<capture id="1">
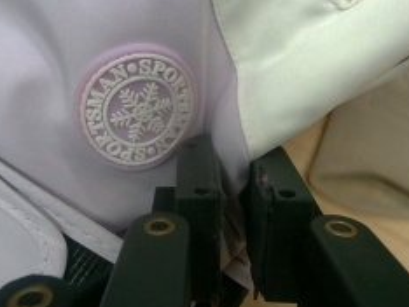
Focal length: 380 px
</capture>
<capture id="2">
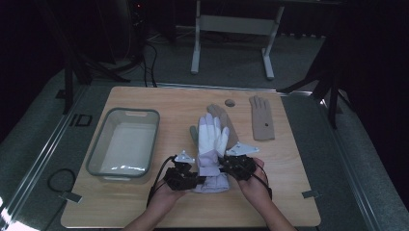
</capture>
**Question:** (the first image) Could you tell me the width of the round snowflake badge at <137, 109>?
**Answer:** 2.6 centimetres

